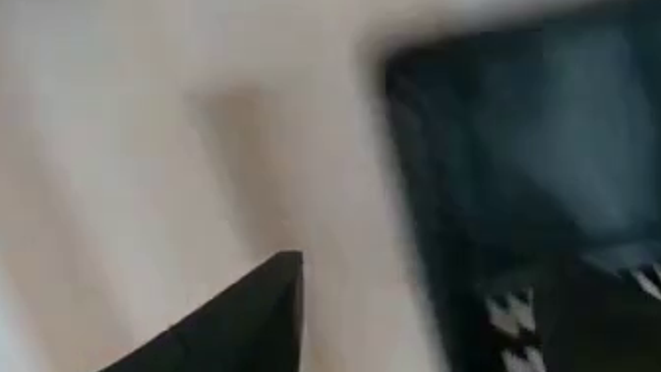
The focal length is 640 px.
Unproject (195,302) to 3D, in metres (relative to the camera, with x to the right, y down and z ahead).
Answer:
(-0.050, 0.043, 0.244)

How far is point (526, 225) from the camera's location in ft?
0.724

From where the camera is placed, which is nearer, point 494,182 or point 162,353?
point 162,353

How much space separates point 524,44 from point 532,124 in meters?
0.027

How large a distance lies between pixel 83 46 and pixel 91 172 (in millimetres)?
44

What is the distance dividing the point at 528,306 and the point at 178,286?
0.126 metres

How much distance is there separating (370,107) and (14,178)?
131 mm

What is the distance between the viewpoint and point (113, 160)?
0.754 feet

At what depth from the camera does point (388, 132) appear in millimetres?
216

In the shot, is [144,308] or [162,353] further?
[144,308]

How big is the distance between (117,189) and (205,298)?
0.051 meters

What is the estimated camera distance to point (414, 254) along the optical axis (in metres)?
0.231

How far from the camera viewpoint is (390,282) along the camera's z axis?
0.236 m

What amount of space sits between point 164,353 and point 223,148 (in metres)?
0.160

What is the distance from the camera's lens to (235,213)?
0.763 feet

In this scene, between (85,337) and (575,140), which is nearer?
(575,140)

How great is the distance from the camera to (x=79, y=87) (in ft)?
0.731

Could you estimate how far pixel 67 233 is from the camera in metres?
0.239

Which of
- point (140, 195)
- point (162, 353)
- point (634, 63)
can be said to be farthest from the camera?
point (140, 195)

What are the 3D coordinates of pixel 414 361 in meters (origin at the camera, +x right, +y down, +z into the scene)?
(0.032, 0.067, 0.245)

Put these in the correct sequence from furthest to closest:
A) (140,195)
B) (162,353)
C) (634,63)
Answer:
(140,195)
(634,63)
(162,353)

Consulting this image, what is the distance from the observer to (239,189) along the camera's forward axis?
23.0 cm

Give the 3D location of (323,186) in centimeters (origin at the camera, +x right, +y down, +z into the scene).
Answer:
(-0.2, 0.0, 22.7)
